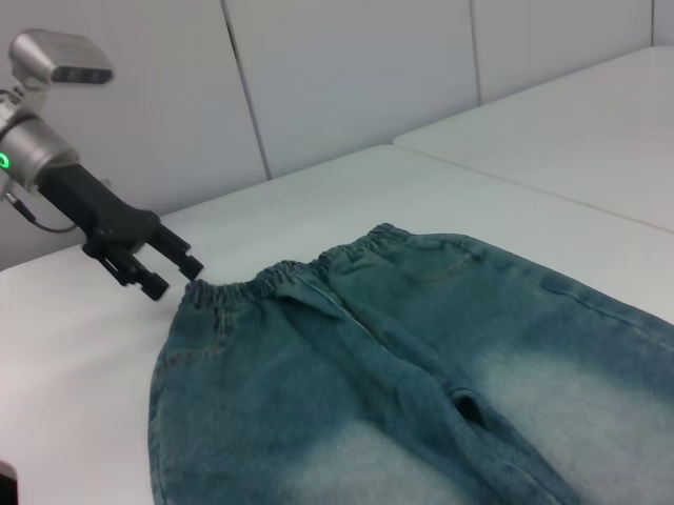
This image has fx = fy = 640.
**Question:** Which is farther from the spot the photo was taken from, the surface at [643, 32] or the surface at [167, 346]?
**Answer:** the surface at [643, 32]

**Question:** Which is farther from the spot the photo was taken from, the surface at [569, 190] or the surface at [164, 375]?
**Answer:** the surface at [569, 190]

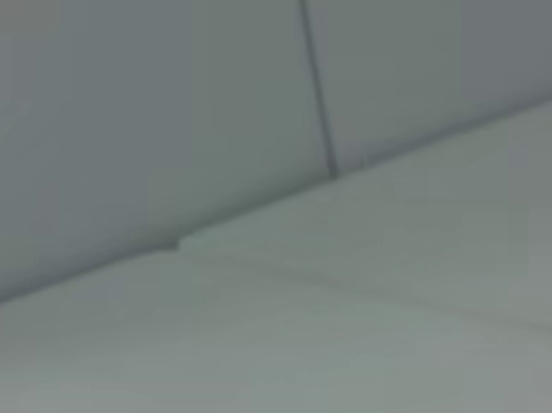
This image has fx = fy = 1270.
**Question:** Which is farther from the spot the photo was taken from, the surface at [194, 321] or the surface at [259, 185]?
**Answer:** the surface at [259, 185]

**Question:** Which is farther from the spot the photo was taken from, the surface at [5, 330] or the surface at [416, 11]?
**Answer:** the surface at [416, 11]

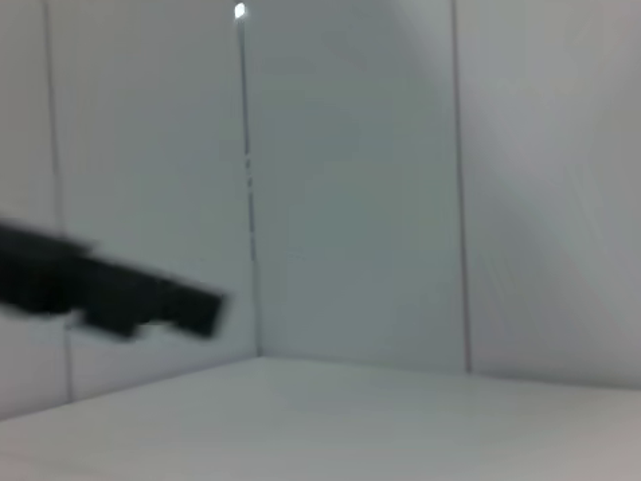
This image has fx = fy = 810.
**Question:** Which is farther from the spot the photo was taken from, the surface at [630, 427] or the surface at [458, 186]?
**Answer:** the surface at [458, 186]

